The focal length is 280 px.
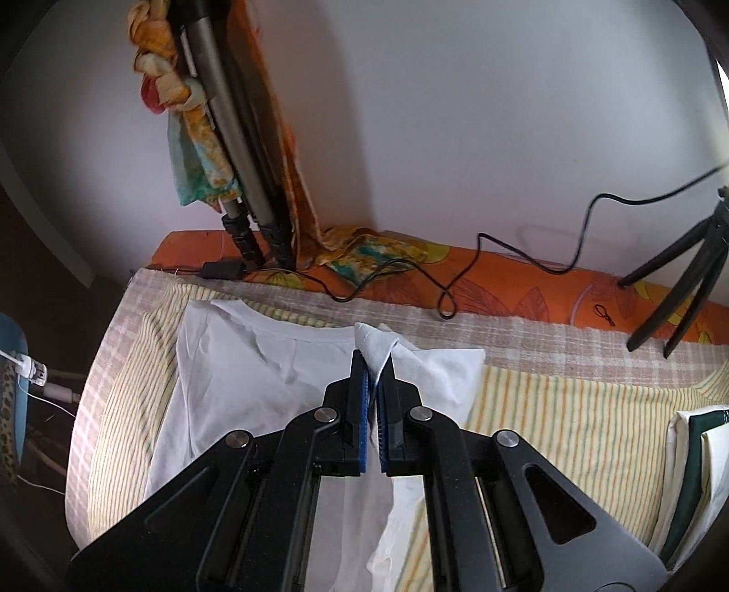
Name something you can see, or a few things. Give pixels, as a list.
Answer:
- tripod (684, 292)

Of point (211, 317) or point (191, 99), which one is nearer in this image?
point (191, 99)

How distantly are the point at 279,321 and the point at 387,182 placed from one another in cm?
17.3

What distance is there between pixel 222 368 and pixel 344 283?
0.521ft

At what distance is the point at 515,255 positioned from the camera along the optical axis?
11.35 inches

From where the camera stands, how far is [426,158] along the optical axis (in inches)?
8.74

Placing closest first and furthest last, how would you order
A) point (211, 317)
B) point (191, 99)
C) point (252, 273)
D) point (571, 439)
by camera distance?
point (191, 99) → point (571, 439) → point (211, 317) → point (252, 273)

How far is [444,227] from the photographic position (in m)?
0.285

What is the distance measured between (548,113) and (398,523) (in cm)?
33.5

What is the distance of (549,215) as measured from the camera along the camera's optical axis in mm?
227

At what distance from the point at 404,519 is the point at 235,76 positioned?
356mm

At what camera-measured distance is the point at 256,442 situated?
0.068m

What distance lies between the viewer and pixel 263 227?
0.257 meters

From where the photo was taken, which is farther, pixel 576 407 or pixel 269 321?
pixel 269 321

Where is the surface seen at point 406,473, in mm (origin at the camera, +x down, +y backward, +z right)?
(53, -67, 12)

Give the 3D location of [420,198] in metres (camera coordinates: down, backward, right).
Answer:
(-0.089, -0.262, 0.054)

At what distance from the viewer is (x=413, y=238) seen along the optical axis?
312mm

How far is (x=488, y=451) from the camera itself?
64 mm
